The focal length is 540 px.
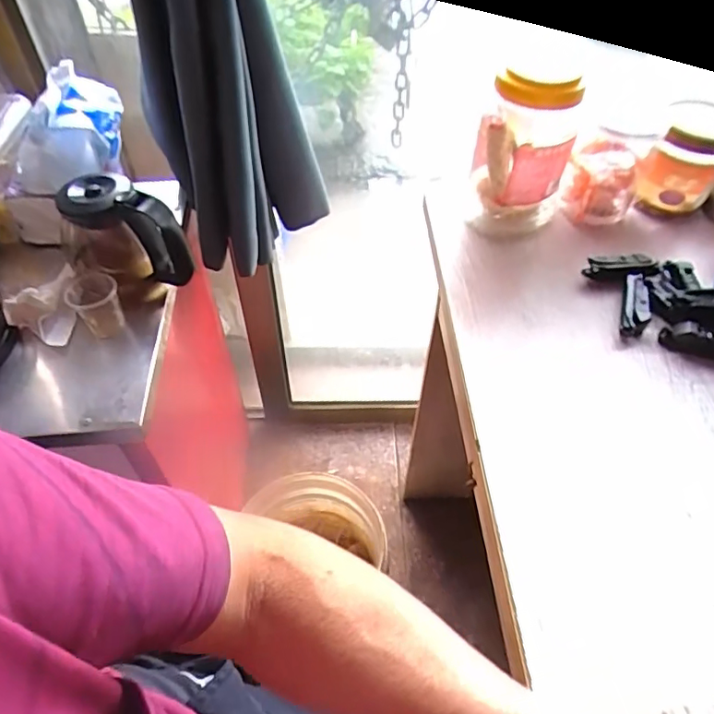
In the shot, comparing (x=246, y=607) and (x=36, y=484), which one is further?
(x=246, y=607)

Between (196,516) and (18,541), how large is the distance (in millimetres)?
97

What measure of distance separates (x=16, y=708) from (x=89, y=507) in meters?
0.077

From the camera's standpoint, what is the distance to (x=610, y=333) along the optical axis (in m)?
0.515

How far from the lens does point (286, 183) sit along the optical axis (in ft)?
2.302

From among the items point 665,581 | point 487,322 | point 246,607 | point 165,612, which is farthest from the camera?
point 487,322

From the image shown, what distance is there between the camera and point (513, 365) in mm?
489

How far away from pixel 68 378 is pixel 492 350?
0.431 meters

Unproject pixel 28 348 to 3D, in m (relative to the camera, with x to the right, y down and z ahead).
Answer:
(-0.376, -0.010, 0.619)

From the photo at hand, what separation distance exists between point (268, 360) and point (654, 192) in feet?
2.558

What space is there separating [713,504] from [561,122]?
1.330 feet

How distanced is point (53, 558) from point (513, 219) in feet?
1.728

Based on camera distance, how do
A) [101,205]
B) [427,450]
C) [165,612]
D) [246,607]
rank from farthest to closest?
[427,450] > [101,205] > [246,607] > [165,612]

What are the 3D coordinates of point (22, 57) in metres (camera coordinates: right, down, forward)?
(-0.489, -0.438, 0.791)

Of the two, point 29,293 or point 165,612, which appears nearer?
point 165,612

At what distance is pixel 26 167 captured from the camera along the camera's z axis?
25.28 inches

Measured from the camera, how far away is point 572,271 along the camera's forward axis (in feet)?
1.904

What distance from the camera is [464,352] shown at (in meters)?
0.485

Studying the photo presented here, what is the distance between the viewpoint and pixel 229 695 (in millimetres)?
437

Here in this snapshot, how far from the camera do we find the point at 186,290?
47.64 inches

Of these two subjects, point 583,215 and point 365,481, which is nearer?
point 583,215

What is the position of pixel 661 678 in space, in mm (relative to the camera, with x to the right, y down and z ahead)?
(189, 199, 335)

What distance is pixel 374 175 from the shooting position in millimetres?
1981
